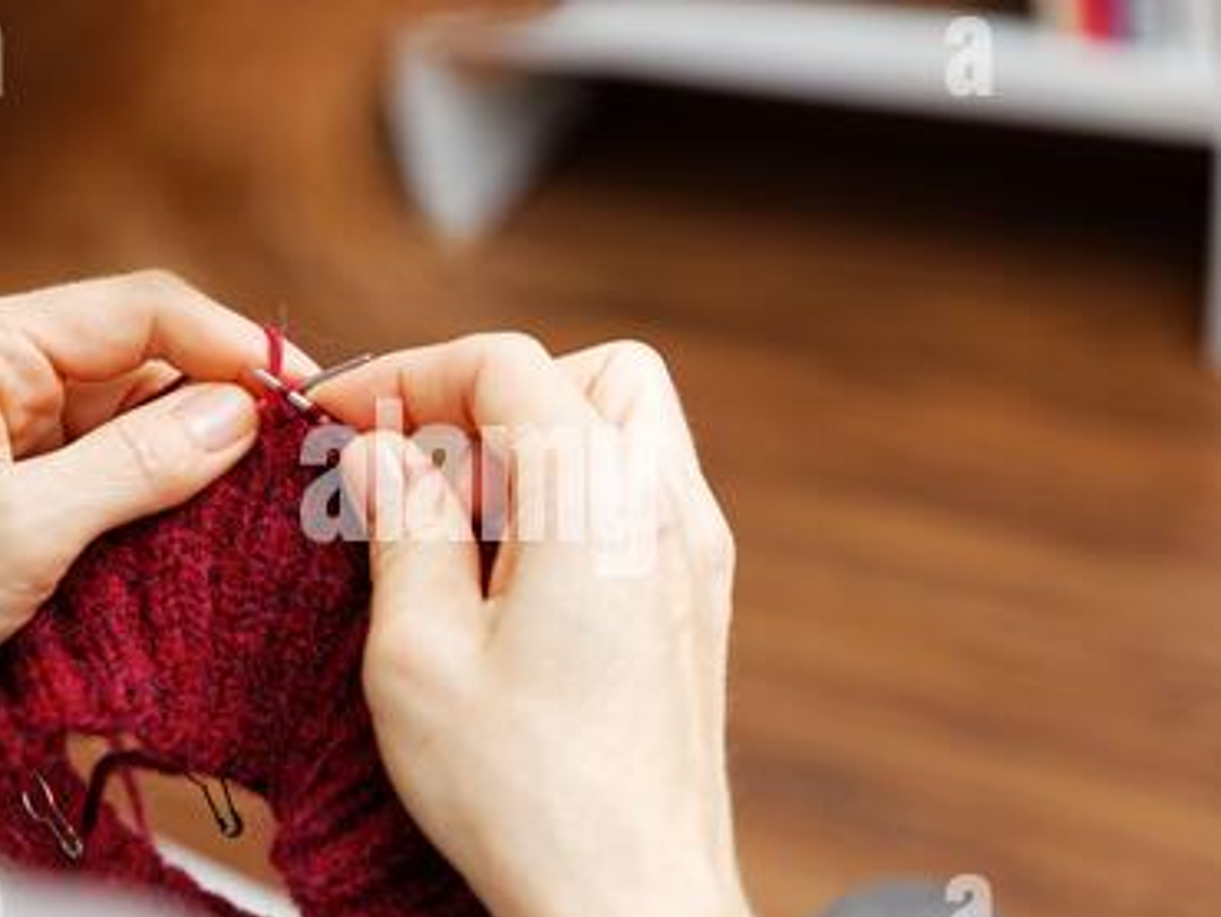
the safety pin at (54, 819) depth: 0.741 meters
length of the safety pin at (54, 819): 0.021 meters
